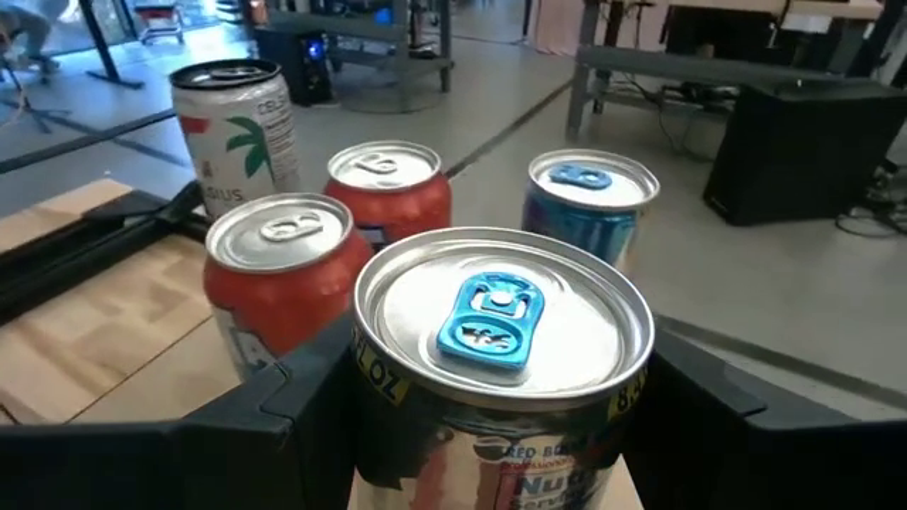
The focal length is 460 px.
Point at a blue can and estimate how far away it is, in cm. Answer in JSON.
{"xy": [593, 189], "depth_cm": 18.2}
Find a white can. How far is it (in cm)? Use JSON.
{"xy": [231, 97], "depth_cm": 22.1}
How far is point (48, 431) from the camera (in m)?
0.035
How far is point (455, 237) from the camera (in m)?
0.096
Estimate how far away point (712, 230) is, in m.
2.006
